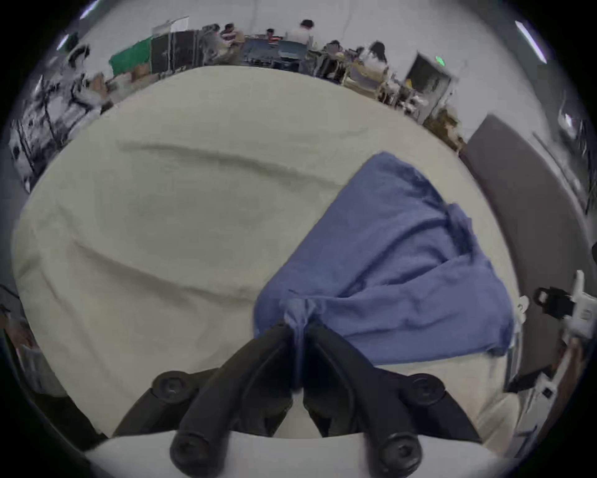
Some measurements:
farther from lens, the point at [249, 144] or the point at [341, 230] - the point at [249, 144]
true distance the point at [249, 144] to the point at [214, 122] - 11.7 cm
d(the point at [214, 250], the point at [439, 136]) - 606.5 cm
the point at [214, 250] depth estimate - 15.6 cm
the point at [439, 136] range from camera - 342.7 cm
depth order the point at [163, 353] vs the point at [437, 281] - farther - the point at [437, 281]
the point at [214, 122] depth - 26.9 cm
